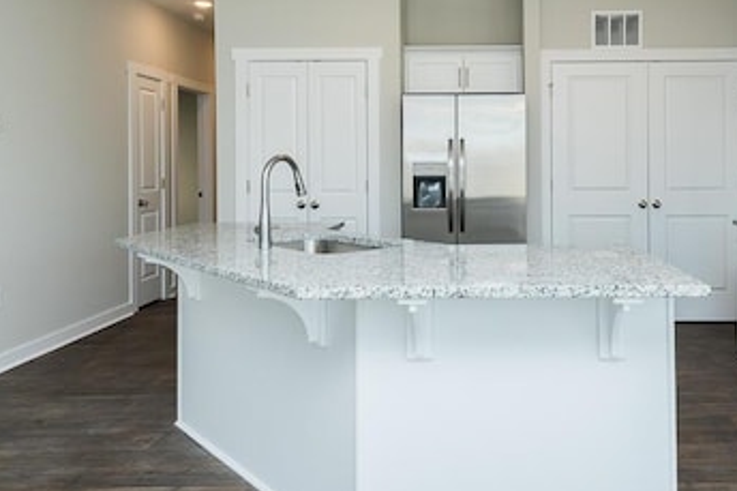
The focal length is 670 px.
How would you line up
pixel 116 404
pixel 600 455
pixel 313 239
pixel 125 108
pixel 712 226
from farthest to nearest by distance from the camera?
1. pixel 125 108
2. pixel 712 226
3. pixel 116 404
4. pixel 313 239
5. pixel 600 455

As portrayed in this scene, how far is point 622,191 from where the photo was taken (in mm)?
4804

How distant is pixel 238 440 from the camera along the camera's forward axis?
9.57 feet

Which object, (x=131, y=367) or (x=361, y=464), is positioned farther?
(x=131, y=367)

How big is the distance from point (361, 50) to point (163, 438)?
2.86 m

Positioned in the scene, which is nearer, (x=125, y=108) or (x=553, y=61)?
(x=553, y=61)

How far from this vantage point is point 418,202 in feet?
15.1

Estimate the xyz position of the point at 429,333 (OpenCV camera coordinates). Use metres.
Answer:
(0.19, 0.26, 2.08)

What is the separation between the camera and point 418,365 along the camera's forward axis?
6.96 ft

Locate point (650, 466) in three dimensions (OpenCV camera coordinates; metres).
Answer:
(0.86, 0.67, 2.04)

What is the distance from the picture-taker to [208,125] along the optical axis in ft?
24.1

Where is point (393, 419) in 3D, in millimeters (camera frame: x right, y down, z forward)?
(87, 525, 2146)

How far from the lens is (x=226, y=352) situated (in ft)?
9.81

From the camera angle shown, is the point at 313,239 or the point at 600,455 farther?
the point at 313,239

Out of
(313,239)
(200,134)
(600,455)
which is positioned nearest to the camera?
(600,455)

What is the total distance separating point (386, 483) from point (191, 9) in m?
5.28

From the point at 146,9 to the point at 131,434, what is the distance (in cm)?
402

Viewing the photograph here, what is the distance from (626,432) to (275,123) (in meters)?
3.60

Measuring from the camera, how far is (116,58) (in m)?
5.56

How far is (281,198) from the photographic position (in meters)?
5.02

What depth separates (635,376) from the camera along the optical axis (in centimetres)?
201

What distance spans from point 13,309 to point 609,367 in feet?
12.7

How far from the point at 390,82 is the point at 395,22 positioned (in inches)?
17.2
